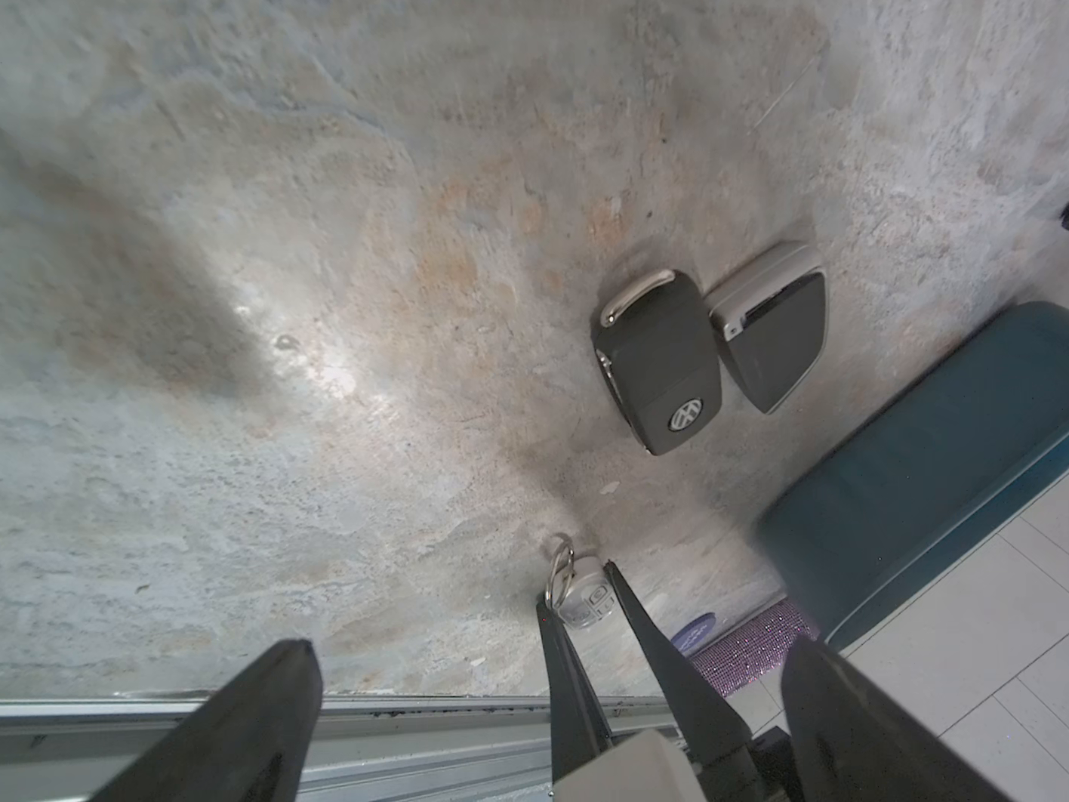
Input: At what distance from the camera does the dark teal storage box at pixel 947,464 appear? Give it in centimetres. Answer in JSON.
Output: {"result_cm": 26.5}
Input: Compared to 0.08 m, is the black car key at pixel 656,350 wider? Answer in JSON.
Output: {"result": false}
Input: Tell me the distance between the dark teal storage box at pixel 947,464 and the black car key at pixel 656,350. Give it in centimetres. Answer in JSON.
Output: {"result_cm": 22.5}
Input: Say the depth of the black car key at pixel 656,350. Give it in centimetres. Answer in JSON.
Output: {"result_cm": 13.8}
